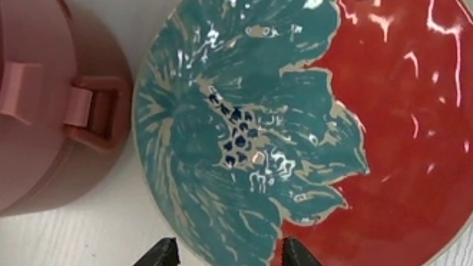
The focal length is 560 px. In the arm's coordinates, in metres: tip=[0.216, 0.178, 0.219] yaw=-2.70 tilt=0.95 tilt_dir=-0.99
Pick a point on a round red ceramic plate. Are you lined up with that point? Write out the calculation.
Round red ceramic plate: at (317, 107)
Spot straight below the gripper: (291, 222)
Offset right in the picture: about 0.016 m
Offset up in the picture: about 0.070 m
Picture right, in the arm's axes = (cos(yaw), sin(yaw)) = (cos(-2.70), sin(-2.70)) = (-0.904, -0.427)
Picture up, in the arm's axes = (-sin(yaw), cos(yaw)) = (0.427, -0.904)
Move = offset right * picture right + offset up * picture up = 0.016 * (-0.904, -0.427) + 0.070 * (0.427, -0.904) = (0.015, -0.070) m
Goal = tip + move = (0.216, 0.178) + (0.015, -0.070) = (0.231, 0.108) m
Distance to move = sqrt(0.015^2 + (-0.070)^2) = 0.072 m
Lined up (within 0.02 m)? 0.072 >= 0.02, so no
